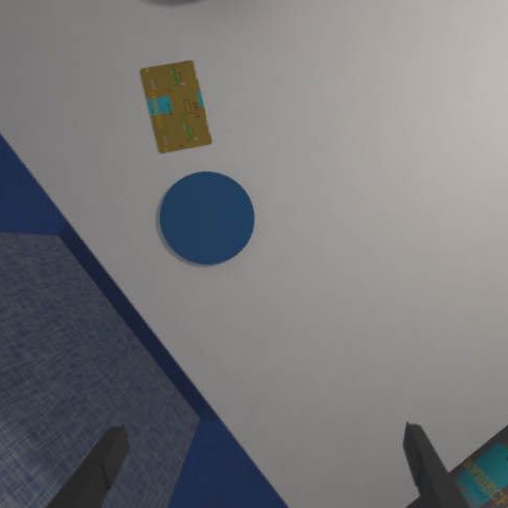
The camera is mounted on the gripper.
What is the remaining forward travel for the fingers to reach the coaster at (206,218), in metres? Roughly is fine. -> 0.26
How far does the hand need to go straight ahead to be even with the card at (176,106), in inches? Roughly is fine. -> 12
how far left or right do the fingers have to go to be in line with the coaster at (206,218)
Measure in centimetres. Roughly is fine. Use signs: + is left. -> 8
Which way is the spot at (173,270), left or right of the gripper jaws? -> left
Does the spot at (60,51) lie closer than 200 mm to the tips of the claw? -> No.
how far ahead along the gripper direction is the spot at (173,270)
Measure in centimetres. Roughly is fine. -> 24
